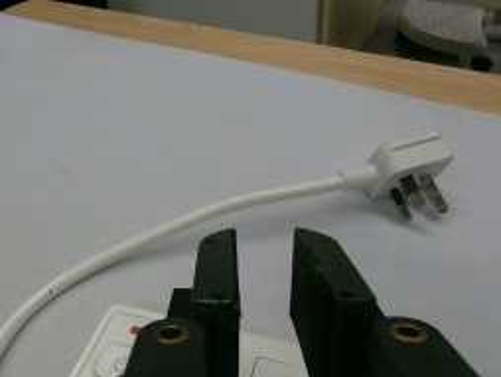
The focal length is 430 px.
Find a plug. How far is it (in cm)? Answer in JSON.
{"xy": [411, 160], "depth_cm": 20.0}
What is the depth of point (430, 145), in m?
0.203
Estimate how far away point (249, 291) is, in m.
0.194
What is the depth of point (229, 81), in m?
0.328
